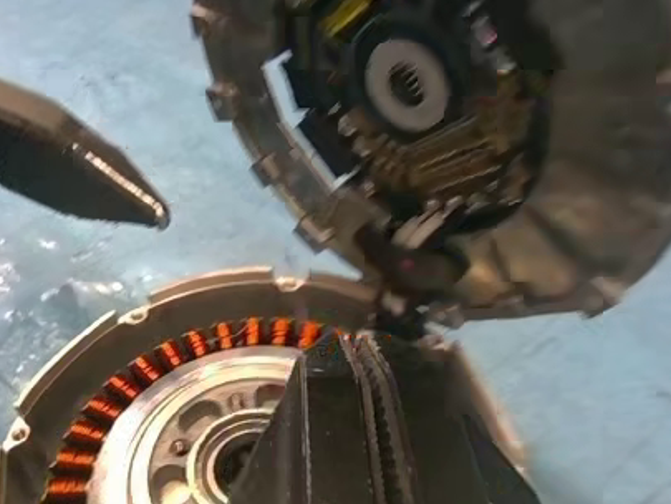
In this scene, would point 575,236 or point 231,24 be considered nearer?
point 575,236

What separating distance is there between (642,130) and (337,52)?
5.1 centimetres

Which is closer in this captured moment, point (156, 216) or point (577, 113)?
point (577, 113)

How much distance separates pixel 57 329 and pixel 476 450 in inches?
5.60

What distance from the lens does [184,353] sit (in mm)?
140

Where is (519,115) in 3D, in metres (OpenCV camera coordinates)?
(0.026, -0.019, 0.095)

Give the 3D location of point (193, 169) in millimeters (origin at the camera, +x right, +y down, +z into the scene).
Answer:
(-51, -29, 232)

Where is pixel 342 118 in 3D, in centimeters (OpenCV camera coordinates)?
(0.1, -2.4, 12.2)

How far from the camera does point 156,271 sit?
194 millimetres

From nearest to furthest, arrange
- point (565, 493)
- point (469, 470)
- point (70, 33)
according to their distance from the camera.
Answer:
1. point (469, 470)
2. point (565, 493)
3. point (70, 33)

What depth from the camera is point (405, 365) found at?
0.086 metres

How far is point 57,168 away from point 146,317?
45 millimetres

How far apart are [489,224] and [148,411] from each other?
73 millimetres

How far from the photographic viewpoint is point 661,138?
0.262ft

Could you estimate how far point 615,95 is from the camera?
0.267 feet

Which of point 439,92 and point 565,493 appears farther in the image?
point 565,493

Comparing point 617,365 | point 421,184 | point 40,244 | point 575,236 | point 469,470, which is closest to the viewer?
point 469,470

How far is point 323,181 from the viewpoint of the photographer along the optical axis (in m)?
0.133

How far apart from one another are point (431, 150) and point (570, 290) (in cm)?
3.2

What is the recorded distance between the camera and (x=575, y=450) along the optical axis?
150 millimetres

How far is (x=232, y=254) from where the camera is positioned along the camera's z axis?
19.9 centimetres

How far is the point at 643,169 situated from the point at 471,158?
0.029 m

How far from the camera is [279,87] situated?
0.411ft
